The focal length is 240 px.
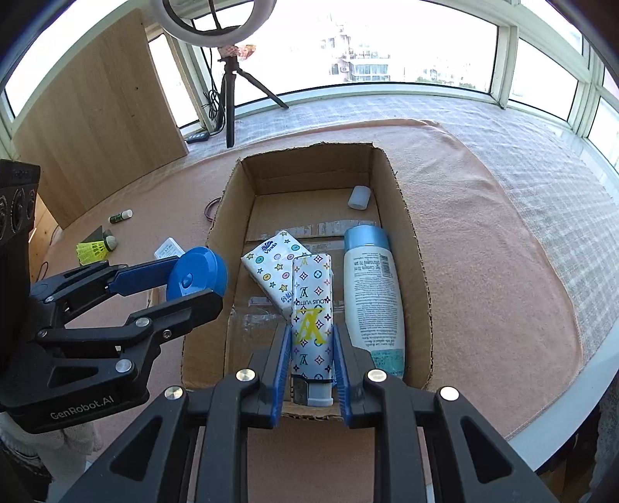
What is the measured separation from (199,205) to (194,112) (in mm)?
370

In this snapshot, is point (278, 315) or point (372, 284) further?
point (278, 315)

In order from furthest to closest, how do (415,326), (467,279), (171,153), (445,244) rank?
1. (171,153)
2. (445,244)
3. (467,279)
4. (415,326)

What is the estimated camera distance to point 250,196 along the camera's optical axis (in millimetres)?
288

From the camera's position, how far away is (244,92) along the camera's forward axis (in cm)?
46.6

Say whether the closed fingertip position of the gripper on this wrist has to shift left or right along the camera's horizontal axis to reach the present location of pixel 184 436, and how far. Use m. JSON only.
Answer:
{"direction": "left", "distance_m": 0.040}

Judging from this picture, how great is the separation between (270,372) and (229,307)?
0.508 feet

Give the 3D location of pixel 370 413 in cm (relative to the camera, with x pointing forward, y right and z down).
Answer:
(6.5, 1.9, 4.6)

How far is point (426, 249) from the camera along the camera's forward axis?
236mm

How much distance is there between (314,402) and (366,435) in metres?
0.102

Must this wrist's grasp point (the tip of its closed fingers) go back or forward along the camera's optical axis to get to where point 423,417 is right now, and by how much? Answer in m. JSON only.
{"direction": "back", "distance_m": 0.067}

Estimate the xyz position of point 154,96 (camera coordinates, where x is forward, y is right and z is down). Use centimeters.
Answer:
(31.0, -31.7, -35.3)

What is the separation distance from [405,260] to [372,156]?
0.138 meters

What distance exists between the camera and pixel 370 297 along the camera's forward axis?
178mm

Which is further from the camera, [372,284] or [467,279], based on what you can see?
[467,279]

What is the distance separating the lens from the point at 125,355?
71 mm

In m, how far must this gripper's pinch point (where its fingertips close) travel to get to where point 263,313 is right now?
0.103

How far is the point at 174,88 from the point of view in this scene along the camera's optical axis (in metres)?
0.392

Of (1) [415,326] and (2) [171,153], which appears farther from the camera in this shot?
(2) [171,153]

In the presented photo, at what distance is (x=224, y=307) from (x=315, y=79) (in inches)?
22.97

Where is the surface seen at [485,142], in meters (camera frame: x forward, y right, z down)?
(0.341, 0.359, -0.262)

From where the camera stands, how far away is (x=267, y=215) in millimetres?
282

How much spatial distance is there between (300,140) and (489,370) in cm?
42.5

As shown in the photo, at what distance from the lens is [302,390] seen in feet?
0.344

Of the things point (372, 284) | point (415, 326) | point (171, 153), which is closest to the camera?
point (415, 326)

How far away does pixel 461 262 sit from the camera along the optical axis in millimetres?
222

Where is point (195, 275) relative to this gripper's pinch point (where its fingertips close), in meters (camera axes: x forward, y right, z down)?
(0.006, -0.071, -0.033)
